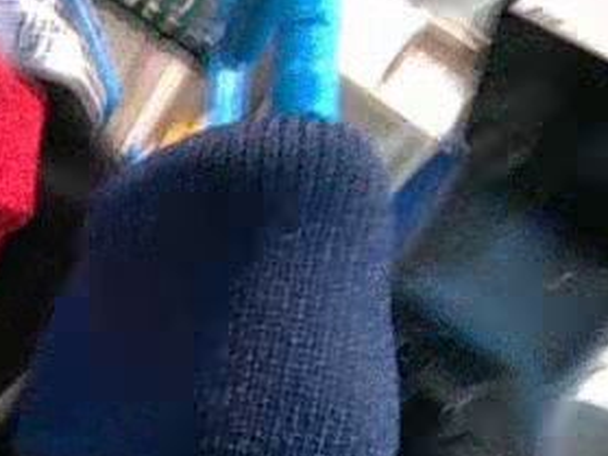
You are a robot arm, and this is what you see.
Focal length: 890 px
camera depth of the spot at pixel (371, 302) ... 7.8cm
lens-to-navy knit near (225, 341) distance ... 7.4cm
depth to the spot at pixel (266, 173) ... 7.8cm
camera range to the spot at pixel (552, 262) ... 18.6cm
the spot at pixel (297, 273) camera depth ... 7.5cm
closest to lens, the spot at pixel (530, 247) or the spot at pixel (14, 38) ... the spot at pixel (530, 247)
